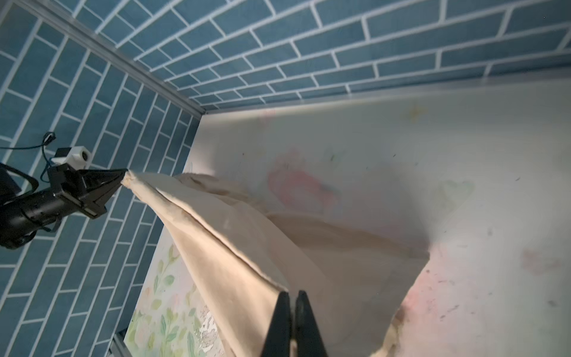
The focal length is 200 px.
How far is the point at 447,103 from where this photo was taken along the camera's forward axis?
1.031 ft

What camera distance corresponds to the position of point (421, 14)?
25.5cm

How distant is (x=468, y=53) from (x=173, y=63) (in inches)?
23.72

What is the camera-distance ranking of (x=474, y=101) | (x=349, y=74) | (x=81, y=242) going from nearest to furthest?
(x=474, y=101)
(x=349, y=74)
(x=81, y=242)

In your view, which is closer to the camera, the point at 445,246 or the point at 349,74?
the point at 445,246

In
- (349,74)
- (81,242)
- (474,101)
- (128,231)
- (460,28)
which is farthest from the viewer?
(128,231)

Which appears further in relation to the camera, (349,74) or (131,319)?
(131,319)

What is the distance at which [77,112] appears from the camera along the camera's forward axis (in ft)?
1.64

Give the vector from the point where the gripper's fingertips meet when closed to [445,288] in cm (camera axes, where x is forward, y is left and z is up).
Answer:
(16.3, -20.0, -7.3)

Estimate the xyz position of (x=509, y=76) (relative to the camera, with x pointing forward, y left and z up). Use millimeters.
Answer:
(284, -310, 145)

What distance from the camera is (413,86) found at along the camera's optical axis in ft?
1.15

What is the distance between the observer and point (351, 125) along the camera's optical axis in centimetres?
38.9

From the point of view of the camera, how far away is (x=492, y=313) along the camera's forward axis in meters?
0.23

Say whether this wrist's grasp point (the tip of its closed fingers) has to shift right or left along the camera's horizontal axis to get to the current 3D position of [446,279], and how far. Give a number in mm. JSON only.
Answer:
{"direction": "right", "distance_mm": 203}

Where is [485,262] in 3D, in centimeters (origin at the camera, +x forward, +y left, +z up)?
(24.5, -23.8, -8.7)

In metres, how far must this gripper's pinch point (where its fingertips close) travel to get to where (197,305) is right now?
0.49

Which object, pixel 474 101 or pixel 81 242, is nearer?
pixel 474 101

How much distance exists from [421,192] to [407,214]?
0.04m

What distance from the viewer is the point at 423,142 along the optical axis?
0.32 m

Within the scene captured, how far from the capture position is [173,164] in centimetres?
69.4

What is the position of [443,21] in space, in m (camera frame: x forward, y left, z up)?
(0.255, -0.194, 0.196)

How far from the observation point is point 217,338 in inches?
16.47

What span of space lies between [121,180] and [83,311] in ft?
1.42

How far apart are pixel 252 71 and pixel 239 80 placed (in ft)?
0.21

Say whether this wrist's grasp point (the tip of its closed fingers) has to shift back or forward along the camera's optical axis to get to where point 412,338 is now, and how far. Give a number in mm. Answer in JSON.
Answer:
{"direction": "forward", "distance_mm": 166}

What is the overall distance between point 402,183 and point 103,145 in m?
0.73

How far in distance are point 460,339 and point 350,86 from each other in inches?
16.04
